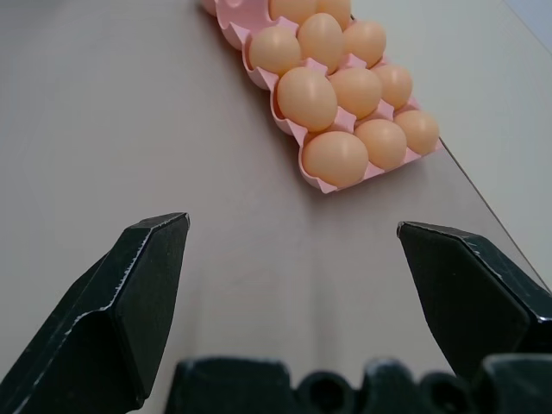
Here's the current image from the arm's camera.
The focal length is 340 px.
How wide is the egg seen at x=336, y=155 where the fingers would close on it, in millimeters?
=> 42 millimetres
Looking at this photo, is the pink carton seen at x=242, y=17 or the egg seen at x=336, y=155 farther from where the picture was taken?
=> the pink carton
